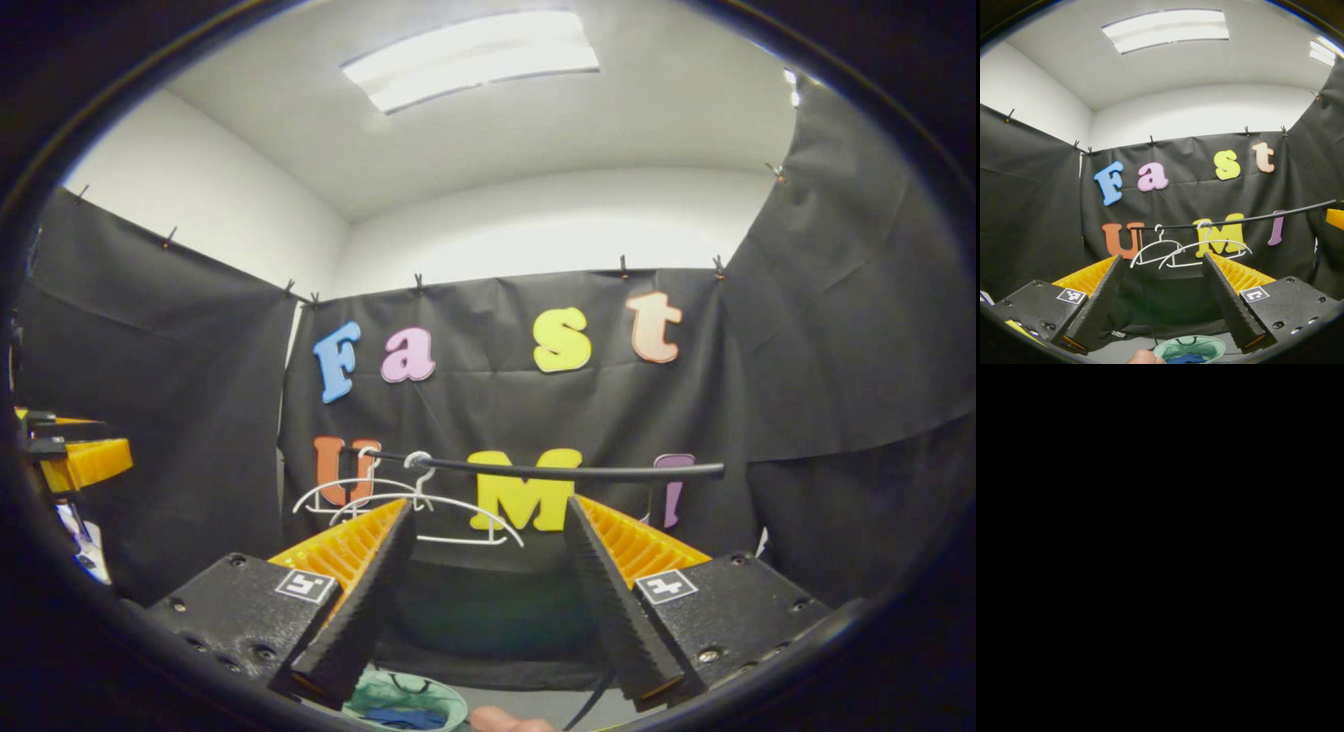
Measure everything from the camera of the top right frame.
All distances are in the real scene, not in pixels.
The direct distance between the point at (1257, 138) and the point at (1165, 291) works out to 1361 mm.
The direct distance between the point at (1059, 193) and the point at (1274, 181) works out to 1434 mm.
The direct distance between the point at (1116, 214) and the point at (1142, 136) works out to 1202 mm.
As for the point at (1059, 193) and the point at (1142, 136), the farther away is the point at (1142, 136).
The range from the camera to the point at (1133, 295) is 858 mm.
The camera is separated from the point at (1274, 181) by 877 mm.
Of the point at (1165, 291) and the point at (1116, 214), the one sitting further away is the point at (1116, 214).
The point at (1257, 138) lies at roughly 996 mm from the camera.
